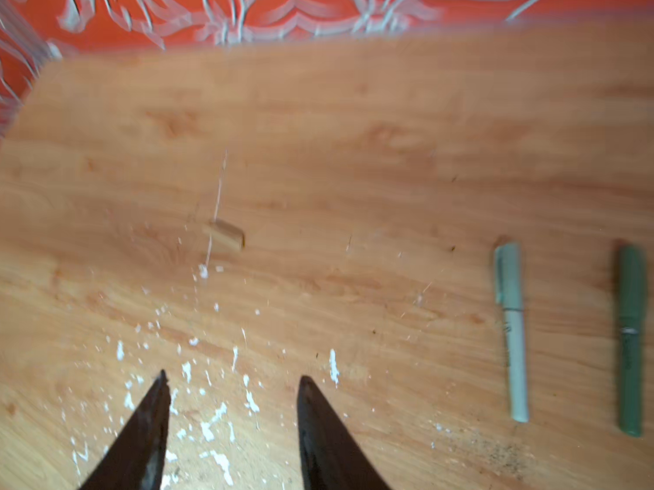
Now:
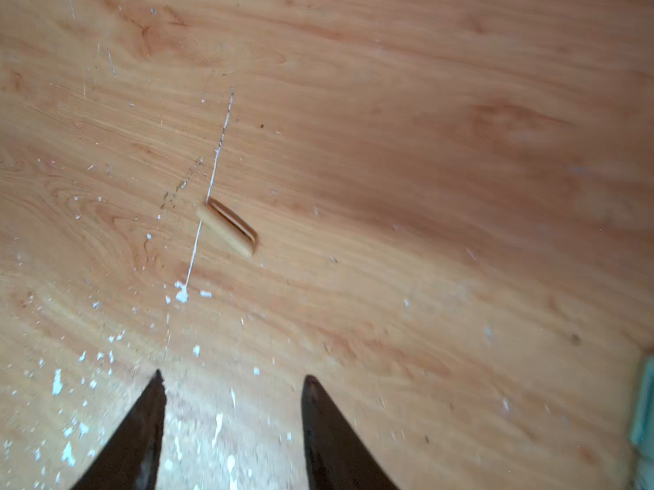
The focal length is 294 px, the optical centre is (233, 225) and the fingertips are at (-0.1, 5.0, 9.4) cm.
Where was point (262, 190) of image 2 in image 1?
[249, 199]
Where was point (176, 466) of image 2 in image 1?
[208, 392]
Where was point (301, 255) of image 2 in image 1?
[278, 233]
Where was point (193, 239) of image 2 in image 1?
[209, 237]
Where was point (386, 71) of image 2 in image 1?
[315, 122]
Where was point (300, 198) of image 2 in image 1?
[273, 199]
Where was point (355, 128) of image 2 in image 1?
[301, 154]
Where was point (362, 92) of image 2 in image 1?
[303, 135]
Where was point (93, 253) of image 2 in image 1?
[143, 258]
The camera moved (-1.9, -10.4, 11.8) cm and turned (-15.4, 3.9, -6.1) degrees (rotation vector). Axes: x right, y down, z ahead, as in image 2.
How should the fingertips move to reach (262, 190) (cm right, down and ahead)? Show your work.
Match in image 1: (249, 199)
Lens distortion: small
Without the rotation = (249, 199) rotated by (15.4, -3.9, 6.1) degrees = (236, 117)
Disparity in y = 117 - 190 = -73 px
Pixels from centre = 117 - 225 = -108 px
Depth = (focal length × move down - pixels from centre × move ahead) / disparity = (294 × (-10.4) - (-108) × 11.8) / (-73) = (-3057.6 - (-1274.4)) / (-73) = -1783.2 / (-73) = 24.4 cm
Right of the camera = (x - centre x) × depth / focal length = (262 - 233) × 24.4 / 294 = 2.4 cm
Down from the camera = (y - centre y) × depth / focal length = (190 - 225) × 24.4 / 294 = -2.9 cm
From the fingertips = (right, down, depth) - fingertips = (2.4, -2.9, 24.4) - (-0.1, 5.0, 9.4) = (2.5, -7.9, 15.0) cm
If I closed now, would that point be between the fingertips? no
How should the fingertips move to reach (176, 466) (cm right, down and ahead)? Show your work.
Match in image 1: (208, 392)
Lens distortion: small
Without the rotation = (208, 392) rotated by (15.4, -3.9, 6.1) degrees = (179, 296)
Disparity in y = 296 - 466 = -170 px
Pixels from centre = 296 - 225 = 71 px
Depth = (focal length × move down - pixels from centre × move ahead) / disparity = (294 × (-10.4) - 71 × 11.8) / (-170) = (-3057.6 - 837.8) / (-170) = -3895.4 / (-170) = 22.9 cm
Right of the camera ≈ -4.4 cm
Down from the camera ≈ 17.7 cm
From the fingertips = (right, down, depth) - fingertips = (-4.4, 17.7, 22.9) - (-0.1, 5.0, 9.4) = (-4.3, 12.7, 13.5) cm
If I closed now, would that point be between the fingertips? no
